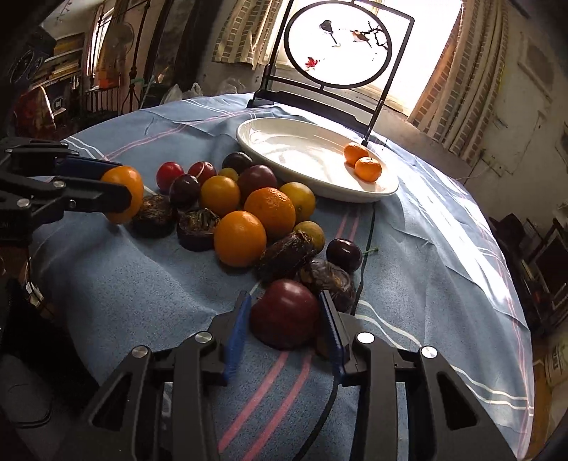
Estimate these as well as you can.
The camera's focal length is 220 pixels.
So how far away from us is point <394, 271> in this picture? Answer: Depth: 7.6 inches.
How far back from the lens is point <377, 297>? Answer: I'd estimate 6.4 inches.
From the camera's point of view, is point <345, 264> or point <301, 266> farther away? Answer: That would be point <345, 264>.
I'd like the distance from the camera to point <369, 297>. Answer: Maybe 6.3 inches.
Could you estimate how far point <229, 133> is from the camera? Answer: Close to 12.2 inches.
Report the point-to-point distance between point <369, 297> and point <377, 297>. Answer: Around 0.4 inches, point to point.
